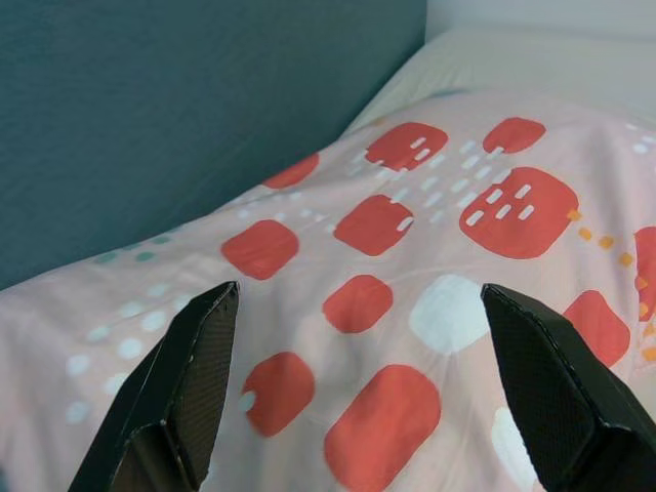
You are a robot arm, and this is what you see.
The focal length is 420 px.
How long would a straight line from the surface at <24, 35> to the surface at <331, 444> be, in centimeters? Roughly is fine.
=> 30 centimeters
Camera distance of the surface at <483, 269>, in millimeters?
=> 277 millimeters
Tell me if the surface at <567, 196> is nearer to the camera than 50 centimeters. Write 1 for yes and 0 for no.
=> 1
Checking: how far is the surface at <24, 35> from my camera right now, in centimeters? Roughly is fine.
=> 25 centimeters
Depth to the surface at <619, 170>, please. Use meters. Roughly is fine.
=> 0.32 meters
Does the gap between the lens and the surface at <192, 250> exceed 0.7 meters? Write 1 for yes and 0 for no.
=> 0
